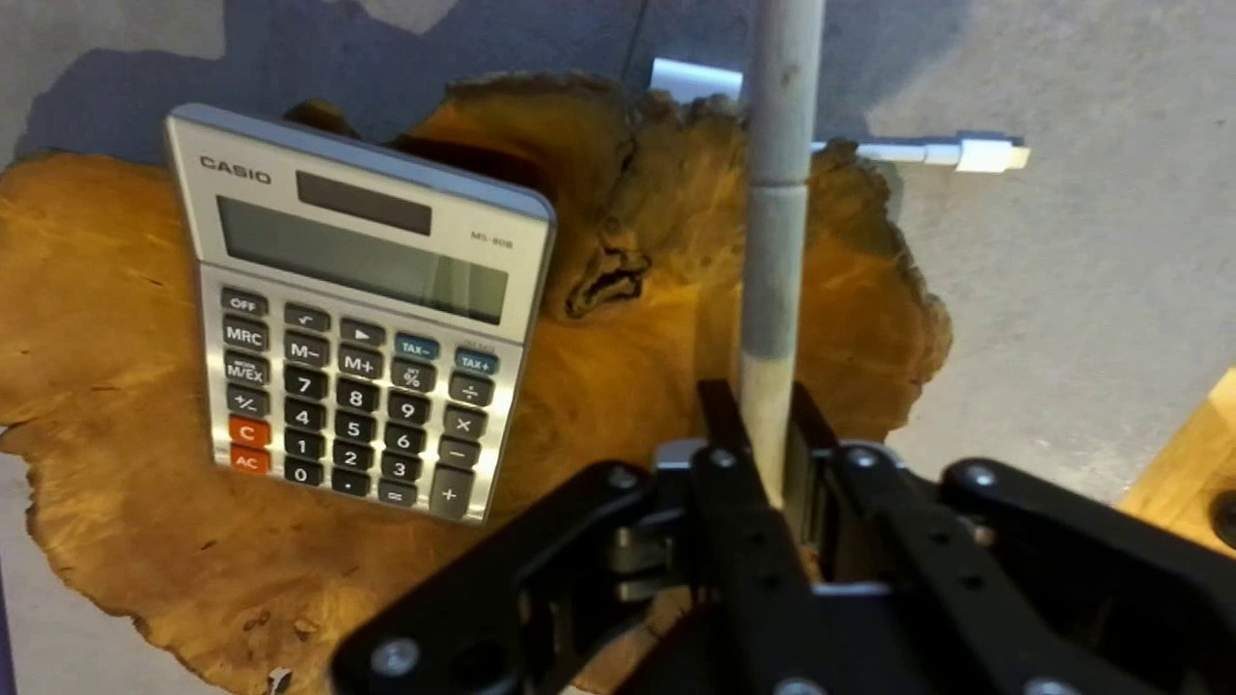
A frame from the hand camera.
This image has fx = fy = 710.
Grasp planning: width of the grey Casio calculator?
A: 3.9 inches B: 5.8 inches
A: 3.9 inches
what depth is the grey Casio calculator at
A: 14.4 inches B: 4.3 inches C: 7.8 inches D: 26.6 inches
C: 7.8 inches
